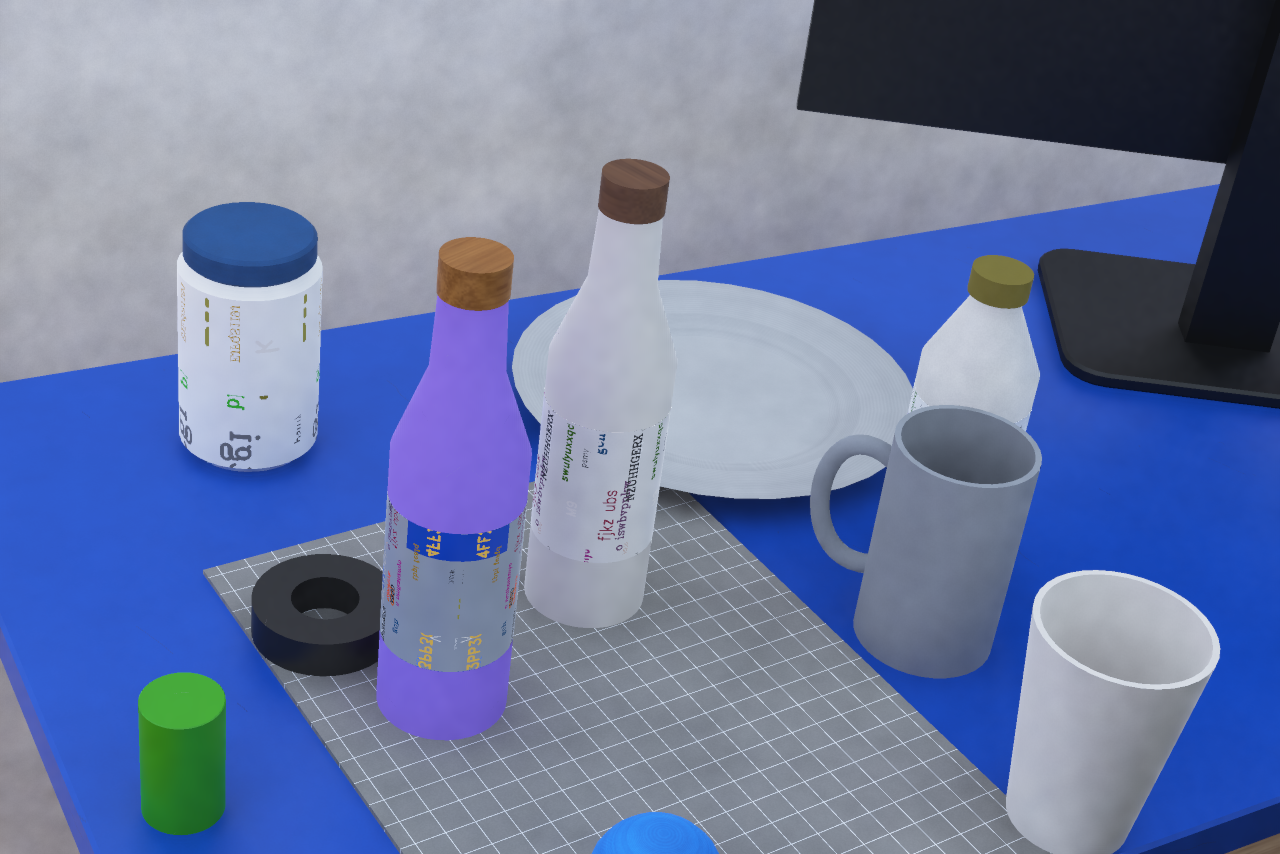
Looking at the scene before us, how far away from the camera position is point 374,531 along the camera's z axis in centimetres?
101.3

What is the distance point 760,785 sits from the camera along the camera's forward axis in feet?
2.911

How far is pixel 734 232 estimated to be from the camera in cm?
157.7

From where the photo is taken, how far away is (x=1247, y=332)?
49.66 inches

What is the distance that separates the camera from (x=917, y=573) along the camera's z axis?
940mm

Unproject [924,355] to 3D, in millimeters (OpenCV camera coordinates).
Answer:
(141, -36, 983)

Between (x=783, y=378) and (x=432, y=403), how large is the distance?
0.407 m

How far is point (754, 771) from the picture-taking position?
895 millimetres

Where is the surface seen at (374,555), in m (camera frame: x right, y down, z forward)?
(-0.134, 0.065, 0.996)

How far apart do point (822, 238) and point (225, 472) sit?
2.337ft

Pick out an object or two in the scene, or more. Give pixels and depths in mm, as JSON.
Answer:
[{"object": "cup", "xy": [1095, 718], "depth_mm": 818}]

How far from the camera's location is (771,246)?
1.605 metres

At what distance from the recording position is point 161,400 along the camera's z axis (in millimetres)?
1095

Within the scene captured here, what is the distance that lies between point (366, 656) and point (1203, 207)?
0.818 m

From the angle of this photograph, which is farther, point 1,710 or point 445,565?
point 1,710

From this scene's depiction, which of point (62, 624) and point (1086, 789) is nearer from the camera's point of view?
point (1086, 789)

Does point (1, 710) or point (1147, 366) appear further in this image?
point (1, 710)

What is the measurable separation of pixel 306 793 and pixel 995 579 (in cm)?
33.7
